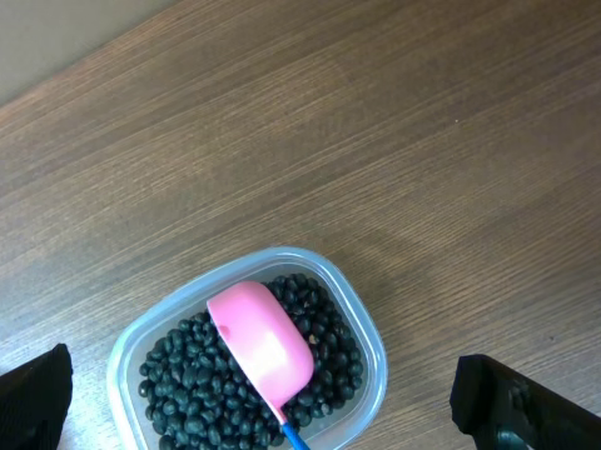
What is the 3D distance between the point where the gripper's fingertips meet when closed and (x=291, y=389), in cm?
14.5

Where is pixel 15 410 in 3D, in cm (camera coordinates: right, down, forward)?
(-5.2, 3.4, 6.9)

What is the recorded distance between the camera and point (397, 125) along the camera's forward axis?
33.6cm

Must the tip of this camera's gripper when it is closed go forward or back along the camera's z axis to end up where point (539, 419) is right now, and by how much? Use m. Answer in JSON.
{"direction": "back", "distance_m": 0.023}

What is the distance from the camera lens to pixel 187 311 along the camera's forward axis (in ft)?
0.83

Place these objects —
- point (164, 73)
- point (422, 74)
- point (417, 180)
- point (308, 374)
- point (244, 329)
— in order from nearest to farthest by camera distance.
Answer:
1. point (244, 329)
2. point (308, 374)
3. point (417, 180)
4. point (422, 74)
5. point (164, 73)

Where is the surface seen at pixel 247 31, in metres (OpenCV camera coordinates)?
(-0.050, -0.182, 0.378)

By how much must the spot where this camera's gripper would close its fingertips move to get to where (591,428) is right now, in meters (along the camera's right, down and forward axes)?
(0.051, -0.004, -0.030)

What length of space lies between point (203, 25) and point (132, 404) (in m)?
0.34

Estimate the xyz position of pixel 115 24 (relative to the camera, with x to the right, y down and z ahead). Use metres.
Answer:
(-0.185, -0.201, 0.390)

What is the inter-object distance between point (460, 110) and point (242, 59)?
194 millimetres

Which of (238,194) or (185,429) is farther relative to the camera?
(238,194)

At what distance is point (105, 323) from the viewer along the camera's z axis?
321 millimetres

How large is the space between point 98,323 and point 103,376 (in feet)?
0.14

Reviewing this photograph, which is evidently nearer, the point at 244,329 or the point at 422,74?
the point at 244,329

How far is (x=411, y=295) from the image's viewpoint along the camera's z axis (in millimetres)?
301

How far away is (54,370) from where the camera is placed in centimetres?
8.3

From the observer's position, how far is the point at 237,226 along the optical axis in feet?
1.08

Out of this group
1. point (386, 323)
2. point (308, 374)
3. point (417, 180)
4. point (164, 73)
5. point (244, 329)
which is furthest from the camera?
point (164, 73)

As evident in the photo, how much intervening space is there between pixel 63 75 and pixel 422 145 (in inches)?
13.95

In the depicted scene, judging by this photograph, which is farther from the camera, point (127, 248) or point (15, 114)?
point (15, 114)

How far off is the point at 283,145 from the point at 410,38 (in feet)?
0.47

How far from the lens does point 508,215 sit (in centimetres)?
30.7

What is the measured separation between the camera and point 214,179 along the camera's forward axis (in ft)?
1.12

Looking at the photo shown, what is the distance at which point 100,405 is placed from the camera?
11.99 inches

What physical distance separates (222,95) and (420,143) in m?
0.18

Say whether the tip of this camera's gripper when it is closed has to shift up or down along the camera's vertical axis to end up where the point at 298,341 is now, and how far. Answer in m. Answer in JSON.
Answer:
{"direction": "down", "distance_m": 0.032}
